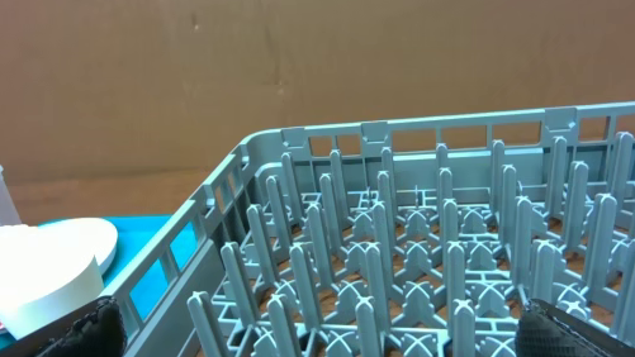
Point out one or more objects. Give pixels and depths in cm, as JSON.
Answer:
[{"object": "cup", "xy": [37, 285], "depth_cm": 30.1}]

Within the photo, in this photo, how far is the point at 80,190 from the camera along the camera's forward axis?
687mm

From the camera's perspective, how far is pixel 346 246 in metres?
0.42

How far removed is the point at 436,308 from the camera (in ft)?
1.08

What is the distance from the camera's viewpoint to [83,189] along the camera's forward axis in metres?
0.69

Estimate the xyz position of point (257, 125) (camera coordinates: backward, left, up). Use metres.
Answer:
(-0.635, 0.092, 0.081)

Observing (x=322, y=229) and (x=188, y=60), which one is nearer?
(x=322, y=229)

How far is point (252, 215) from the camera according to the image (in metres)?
0.34

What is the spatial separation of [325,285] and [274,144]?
191mm

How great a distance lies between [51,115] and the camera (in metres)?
0.70

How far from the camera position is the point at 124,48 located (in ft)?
2.02

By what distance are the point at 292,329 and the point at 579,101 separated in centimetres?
49.5

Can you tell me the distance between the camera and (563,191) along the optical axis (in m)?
0.41

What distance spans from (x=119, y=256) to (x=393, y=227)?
1.043 ft

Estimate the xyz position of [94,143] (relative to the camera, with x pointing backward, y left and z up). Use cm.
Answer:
(-71.3, 38.8, 6.1)

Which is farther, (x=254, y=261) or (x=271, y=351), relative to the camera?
(x=254, y=261)

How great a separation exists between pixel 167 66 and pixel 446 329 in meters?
0.53
